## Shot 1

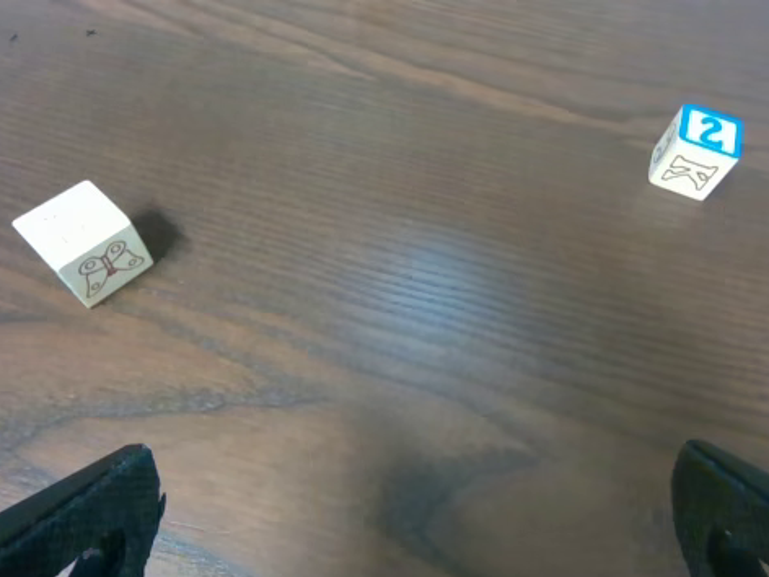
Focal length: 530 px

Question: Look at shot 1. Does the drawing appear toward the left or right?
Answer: left

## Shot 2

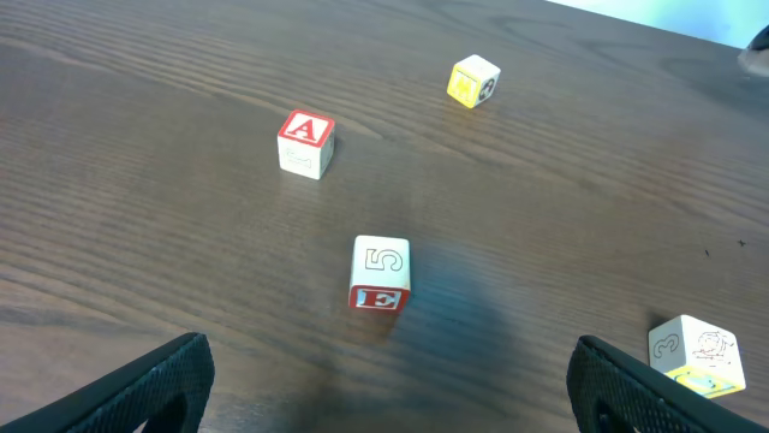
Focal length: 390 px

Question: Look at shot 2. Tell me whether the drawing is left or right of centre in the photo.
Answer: right

